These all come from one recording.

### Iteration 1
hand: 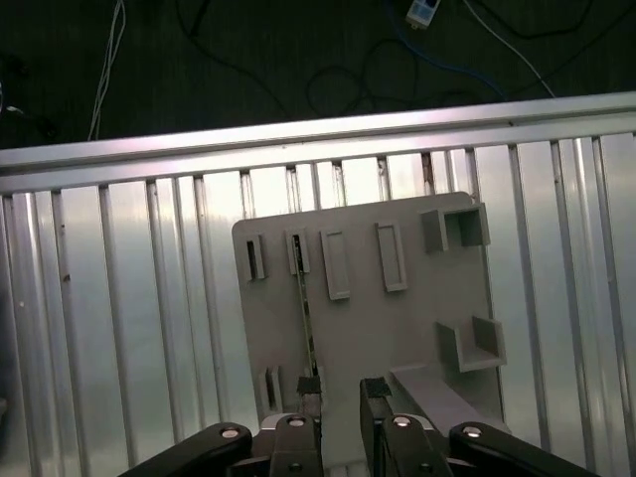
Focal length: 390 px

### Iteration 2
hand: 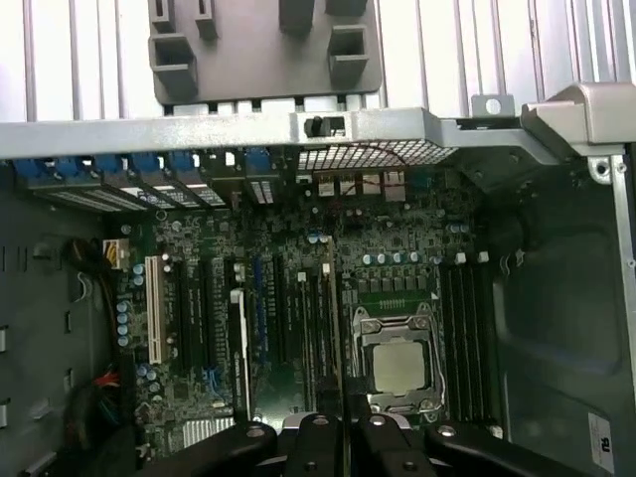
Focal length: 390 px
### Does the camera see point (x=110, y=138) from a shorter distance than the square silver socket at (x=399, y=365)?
yes

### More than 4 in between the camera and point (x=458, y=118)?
yes

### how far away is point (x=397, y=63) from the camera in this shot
about 14.7 in

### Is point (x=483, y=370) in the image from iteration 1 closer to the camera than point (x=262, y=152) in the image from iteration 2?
no

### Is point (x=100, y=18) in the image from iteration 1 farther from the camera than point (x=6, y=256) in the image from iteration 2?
yes

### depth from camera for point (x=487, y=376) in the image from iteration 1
about 13.3 in

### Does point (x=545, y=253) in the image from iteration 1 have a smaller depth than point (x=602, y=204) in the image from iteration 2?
no

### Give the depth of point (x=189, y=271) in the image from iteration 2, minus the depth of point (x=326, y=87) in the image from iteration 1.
-32.9 in

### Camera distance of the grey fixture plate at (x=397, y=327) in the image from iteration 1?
about 13.1 in

